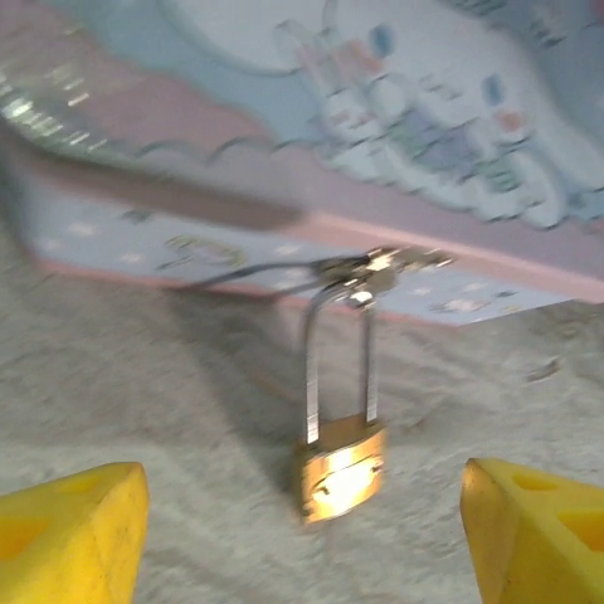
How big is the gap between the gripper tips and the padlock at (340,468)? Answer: 2.1 inches
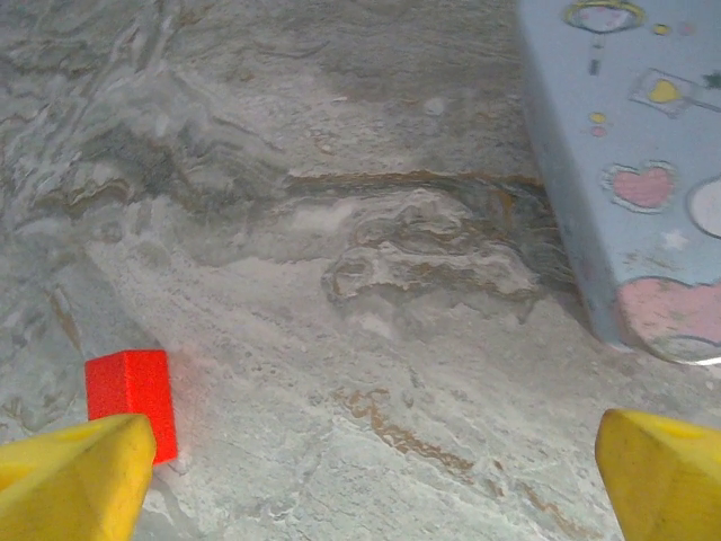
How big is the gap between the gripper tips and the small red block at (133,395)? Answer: 7.1 inches
